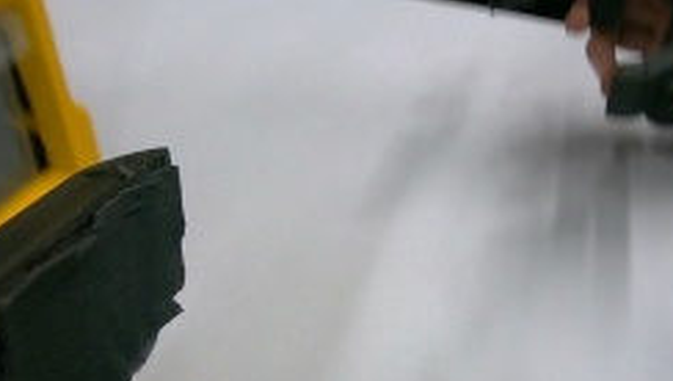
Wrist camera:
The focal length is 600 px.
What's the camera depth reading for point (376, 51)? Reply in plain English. It's roughly 43.7 cm from the lens.
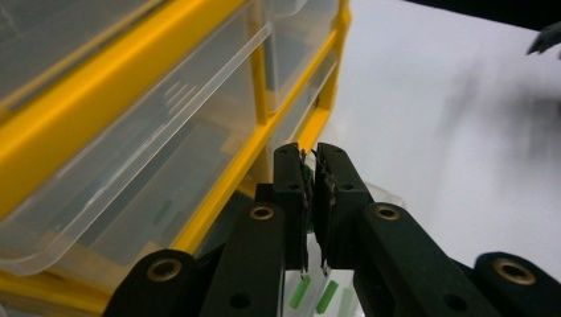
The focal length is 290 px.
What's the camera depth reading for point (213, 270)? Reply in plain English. It's roughly 6.8 cm from the lens.
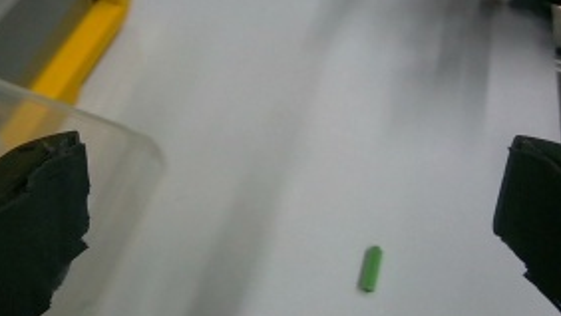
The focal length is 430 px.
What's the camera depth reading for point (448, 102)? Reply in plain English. It's roughly 31.1 cm from the lens.
